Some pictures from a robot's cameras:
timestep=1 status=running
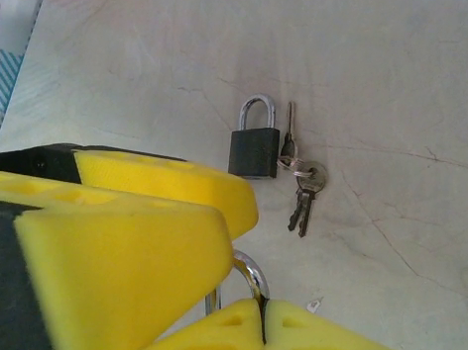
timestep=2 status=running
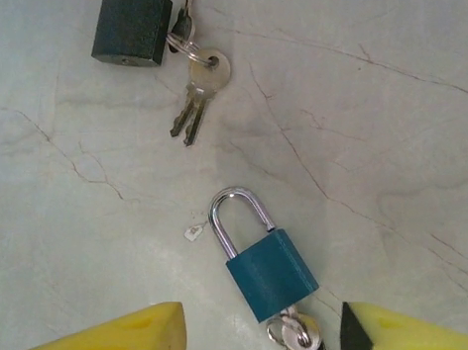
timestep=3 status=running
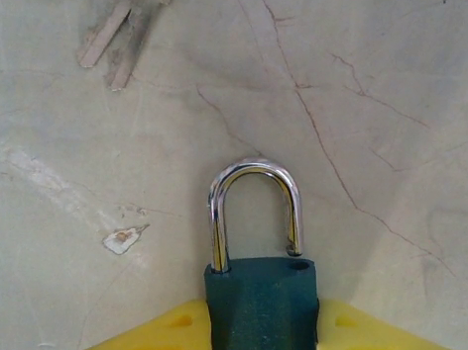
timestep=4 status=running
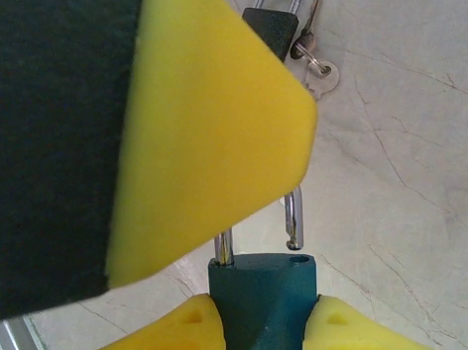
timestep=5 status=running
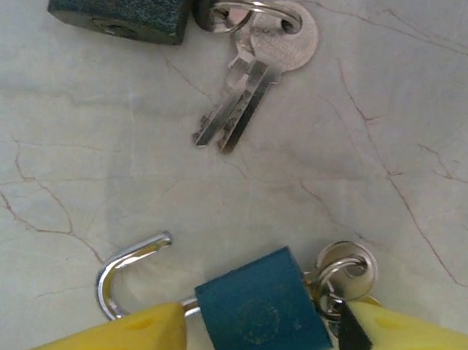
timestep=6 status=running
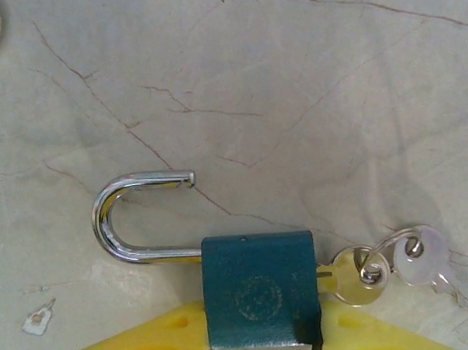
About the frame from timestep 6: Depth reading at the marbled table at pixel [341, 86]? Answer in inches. 3.4 inches
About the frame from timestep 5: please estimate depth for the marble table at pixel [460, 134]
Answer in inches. 3.6 inches
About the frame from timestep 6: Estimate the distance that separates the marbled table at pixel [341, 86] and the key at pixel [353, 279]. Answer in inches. 1.7 inches
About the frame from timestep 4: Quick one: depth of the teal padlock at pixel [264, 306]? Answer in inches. 3.2 inches
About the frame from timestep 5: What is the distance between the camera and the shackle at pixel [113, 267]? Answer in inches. 4.0 inches
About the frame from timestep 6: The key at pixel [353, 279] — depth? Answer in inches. 3.5 inches
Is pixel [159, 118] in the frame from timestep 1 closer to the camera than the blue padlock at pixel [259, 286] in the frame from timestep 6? no
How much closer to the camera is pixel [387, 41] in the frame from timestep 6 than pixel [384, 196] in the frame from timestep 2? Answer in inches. 1.8 inches
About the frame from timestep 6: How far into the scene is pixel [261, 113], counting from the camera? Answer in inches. 3.4 inches
